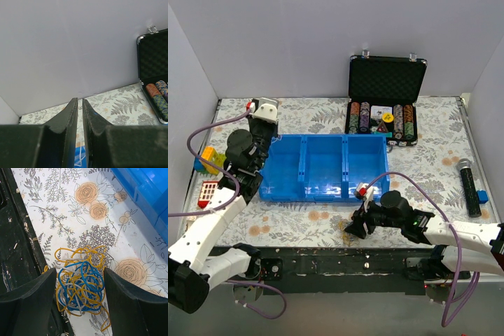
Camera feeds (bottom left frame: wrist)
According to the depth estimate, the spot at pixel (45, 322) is 4.1 inches from the camera.
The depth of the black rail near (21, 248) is 10.1 inches.
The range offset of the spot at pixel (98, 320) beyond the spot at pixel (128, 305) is 4.5 inches.
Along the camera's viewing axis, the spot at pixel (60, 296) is 7.7 inches out.
